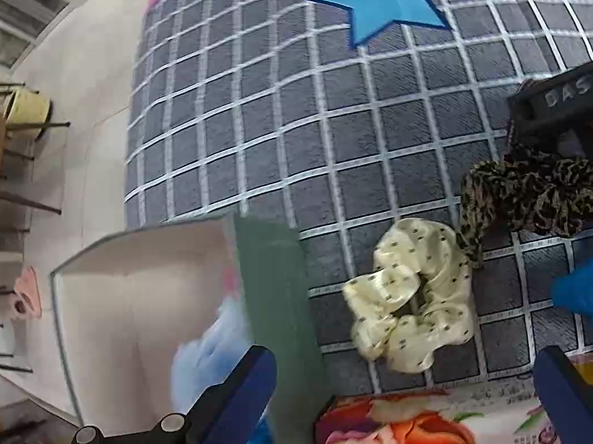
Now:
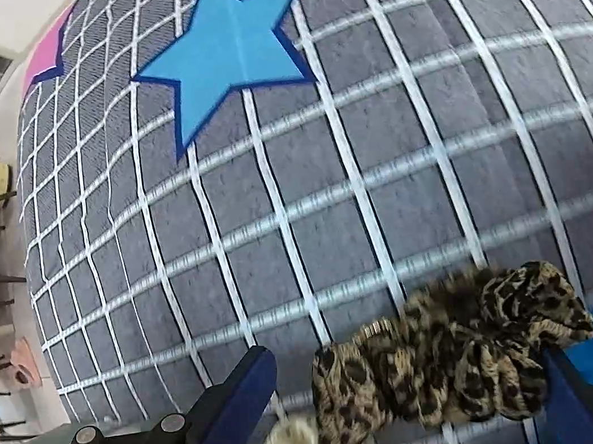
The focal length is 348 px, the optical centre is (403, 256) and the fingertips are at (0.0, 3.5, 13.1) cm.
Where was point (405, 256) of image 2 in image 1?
[500, 128]
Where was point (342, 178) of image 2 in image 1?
[465, 81]
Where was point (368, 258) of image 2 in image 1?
[477, 125]
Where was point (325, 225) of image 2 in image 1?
[452, 103]
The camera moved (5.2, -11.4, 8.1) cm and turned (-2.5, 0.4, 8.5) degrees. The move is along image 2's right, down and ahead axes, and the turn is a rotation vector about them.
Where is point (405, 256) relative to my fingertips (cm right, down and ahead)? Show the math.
Same point in image 1: (500, 128)
Lens distortion: too large to triangulate
Depth ≈ 14.9 cm
Right of the camera = (x − centre x) × depth / focal length = (405 − 403) × 14.9 / 348 = 0.1 cm
Down from the camera = (y − centre y) × depth / focal length = (256 − 256) × 14.9 / 348 = 0.0 cm
Offset = (right, down, depth) − fingertips = (0.1, 0.0, 14.9) − (0.0, 3.5, 13.1) = (0.1, -3.5, 1.8) cm
If I closed now, would that point be between the fingertips? no
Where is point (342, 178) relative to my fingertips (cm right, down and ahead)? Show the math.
Same point in image 1: (465, 81)
Lens distortion: too large to triangulate
Depth ≈ 14.9 cm
Right of the camera = (x − centre x) × depth / focal length = (342 − 403) × 14.9 / 348 = -2.6 cm
Down from the camera = (y − centre y) × depth / focal length = (178 − 256) × 14.9 / 348 = -3.3 cm
Offset = (right, down, depth) − fingertips = (-2.6, -3.3, 14.9) − (0.0, 3.5, 13.1) = (-2.6, -6.8, 1.8) cm
If I closed now, would that point be between the fingertips? no
